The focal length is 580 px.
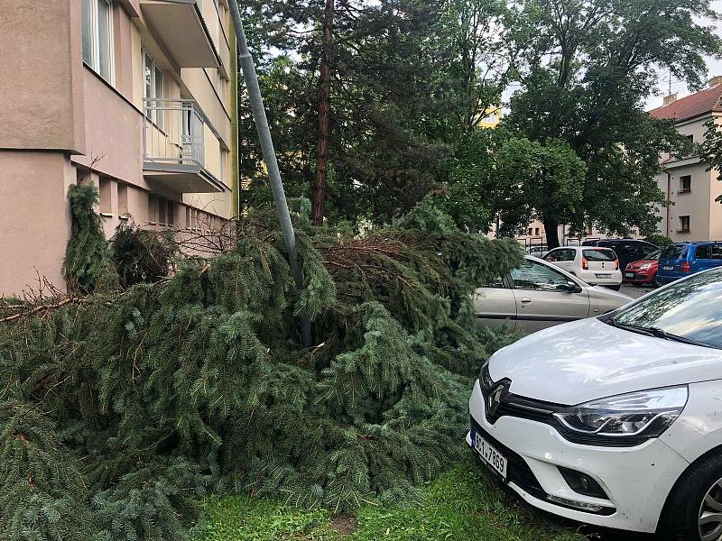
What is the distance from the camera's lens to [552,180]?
22.6 meters

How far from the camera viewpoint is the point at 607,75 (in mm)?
24000

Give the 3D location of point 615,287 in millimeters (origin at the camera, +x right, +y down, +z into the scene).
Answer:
(8041, 528, 18500)

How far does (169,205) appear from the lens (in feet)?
45.3

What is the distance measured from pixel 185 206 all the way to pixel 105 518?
13055 mm

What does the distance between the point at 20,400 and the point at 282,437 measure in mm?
1580

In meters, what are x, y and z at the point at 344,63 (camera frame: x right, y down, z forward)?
(-0.46, -5.67, 16.00)

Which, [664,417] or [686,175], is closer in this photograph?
[664,417]

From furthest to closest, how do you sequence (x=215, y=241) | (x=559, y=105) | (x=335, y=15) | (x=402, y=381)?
1. (x=559, y=105)
2. (x=335, y=15)
3. (x=215, y=241)
4. (x=402, y=381)

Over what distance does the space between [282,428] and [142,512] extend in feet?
3.17

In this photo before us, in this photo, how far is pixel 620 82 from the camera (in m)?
24.2

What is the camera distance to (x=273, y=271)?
3.96 meters

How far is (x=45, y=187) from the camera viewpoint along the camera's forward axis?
6.84 meters

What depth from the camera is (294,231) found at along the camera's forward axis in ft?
14.2

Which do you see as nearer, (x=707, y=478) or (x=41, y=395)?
(x=707, y=478)

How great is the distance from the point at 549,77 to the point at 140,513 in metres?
26.8

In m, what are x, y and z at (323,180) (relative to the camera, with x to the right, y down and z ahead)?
(-1.07, -2.56, 16.67)

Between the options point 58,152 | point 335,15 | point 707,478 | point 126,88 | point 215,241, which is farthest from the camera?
point 335,15

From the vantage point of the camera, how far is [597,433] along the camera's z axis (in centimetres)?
288

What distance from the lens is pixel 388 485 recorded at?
3.58m

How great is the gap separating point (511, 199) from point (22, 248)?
21.2 m

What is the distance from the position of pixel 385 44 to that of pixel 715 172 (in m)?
27.9

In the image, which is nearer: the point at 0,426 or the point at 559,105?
the point at 0,426
